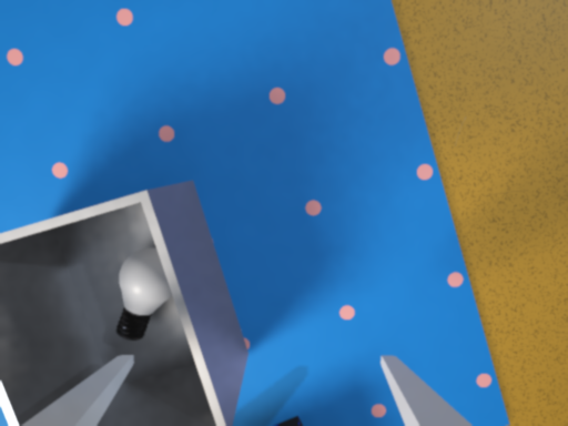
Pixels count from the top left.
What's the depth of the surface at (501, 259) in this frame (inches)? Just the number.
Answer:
8.2
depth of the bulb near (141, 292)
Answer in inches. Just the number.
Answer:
7.1
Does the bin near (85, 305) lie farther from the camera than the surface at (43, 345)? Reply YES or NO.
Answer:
YES
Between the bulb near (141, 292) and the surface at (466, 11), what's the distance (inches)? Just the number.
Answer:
7.9
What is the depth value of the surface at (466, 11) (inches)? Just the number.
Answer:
7.6
